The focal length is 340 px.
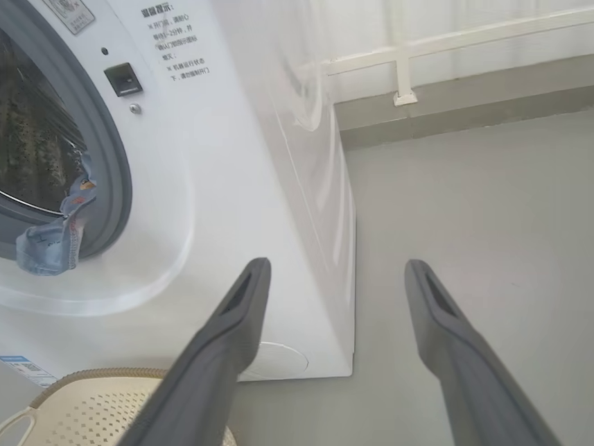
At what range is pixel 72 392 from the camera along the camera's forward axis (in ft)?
1.61

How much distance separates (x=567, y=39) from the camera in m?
0.84

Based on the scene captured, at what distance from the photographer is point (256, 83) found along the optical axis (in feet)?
0.84

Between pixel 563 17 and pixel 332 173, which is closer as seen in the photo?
pixel 332 173

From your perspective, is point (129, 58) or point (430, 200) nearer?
point (129, 58)

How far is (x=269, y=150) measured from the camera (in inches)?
10.60

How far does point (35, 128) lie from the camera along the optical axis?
60.5 cm

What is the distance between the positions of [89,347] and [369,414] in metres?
0.40

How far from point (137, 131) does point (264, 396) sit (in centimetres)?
41.0

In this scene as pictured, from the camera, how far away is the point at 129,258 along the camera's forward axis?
0.40 metres

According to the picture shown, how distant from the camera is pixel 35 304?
466mm

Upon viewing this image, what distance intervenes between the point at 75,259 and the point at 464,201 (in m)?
0.67

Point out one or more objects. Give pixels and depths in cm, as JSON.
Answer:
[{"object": "white rail", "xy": [508, 26], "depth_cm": 79.3}]

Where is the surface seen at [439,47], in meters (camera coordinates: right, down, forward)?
(0.377, -0.465, 0.844)

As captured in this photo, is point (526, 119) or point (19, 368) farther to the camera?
point (526, 119)

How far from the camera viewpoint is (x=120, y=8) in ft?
0.70

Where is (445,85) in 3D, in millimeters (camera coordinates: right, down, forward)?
(447, -413, 962)

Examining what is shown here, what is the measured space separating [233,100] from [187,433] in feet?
0.73
